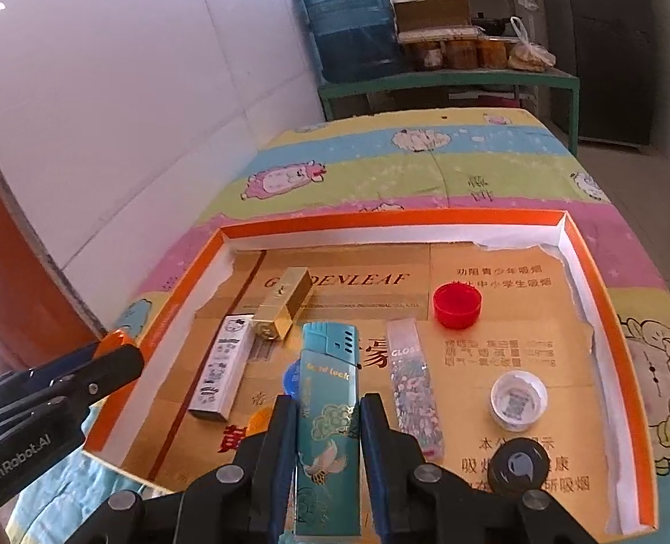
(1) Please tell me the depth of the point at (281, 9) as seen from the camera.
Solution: 756 mm
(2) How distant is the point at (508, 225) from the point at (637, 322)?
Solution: 123 mm
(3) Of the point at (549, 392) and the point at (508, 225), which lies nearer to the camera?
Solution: the point at (549, 392)
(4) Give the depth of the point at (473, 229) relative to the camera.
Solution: 262 mm
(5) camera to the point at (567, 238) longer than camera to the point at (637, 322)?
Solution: yes
